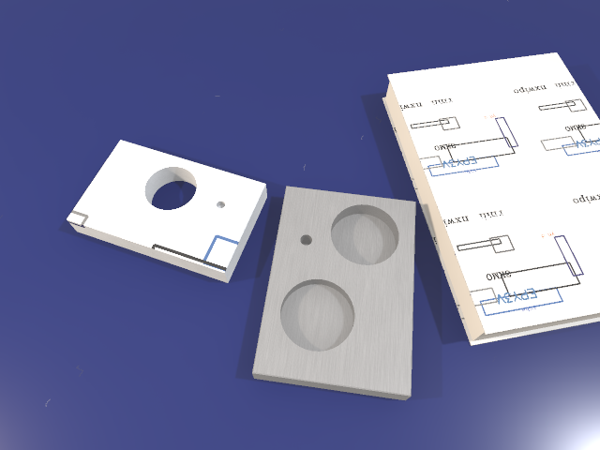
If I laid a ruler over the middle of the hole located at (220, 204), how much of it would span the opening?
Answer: 5 mm
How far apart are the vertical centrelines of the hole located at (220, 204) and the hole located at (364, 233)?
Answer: 84 mm
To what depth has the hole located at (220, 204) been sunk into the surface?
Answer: 4 mm
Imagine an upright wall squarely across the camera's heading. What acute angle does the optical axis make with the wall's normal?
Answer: 61 degrees
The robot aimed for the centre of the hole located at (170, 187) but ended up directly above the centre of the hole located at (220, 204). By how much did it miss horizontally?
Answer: 32 mm
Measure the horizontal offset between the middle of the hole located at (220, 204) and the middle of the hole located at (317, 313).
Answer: 84 mm
